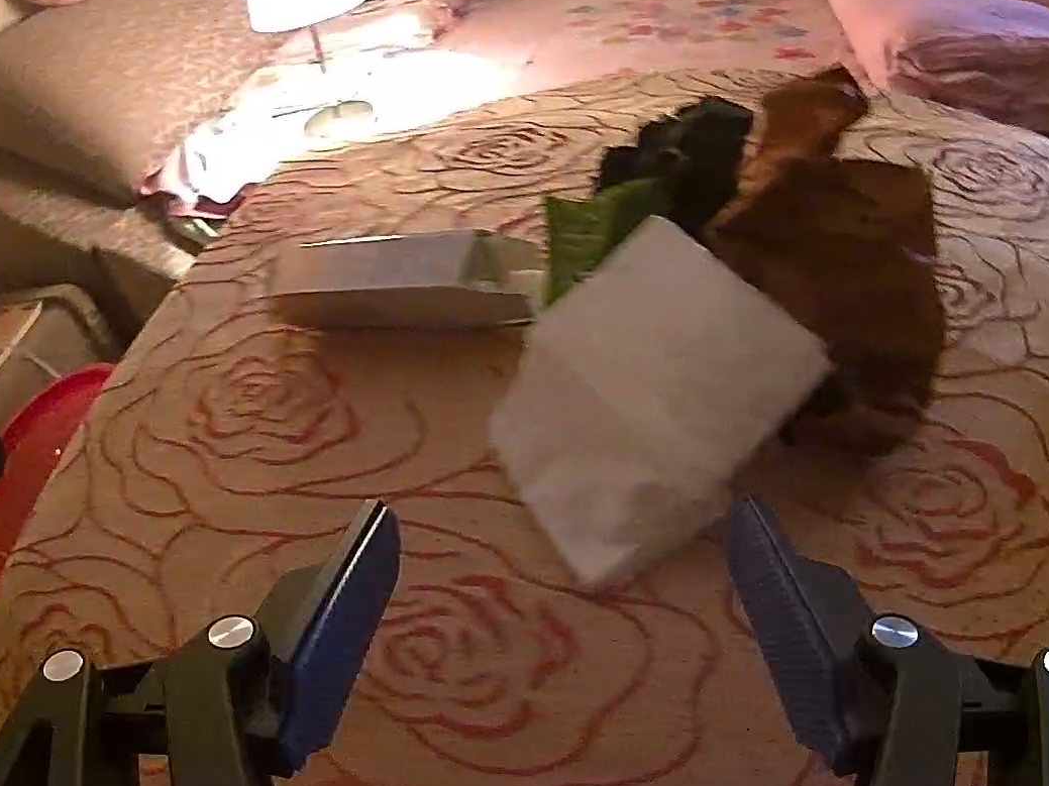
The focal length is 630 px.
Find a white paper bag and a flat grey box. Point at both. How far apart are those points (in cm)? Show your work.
White paper bag: pixel (651, 391), depth ≈ 14.3 cm
Flat grey box: pixel (399, 281), depth ≈ 20.8 cm
Gap across the image ≈ 8.4 cm
Depth gap = 20.8 - 14.3 = 6.5 cm
Total distance = sqrt(gap across the image^2 + depth gap^2) = sqrt(8.4^2 + 6.5^2) = 10.6 cm
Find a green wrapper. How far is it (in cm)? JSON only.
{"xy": [586, 230], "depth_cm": 18.4}
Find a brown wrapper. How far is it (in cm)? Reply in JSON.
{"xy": [863, 281], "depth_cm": 14.2}
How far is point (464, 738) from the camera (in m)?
0.130
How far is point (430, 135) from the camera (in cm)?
35.5
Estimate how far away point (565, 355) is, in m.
0.153
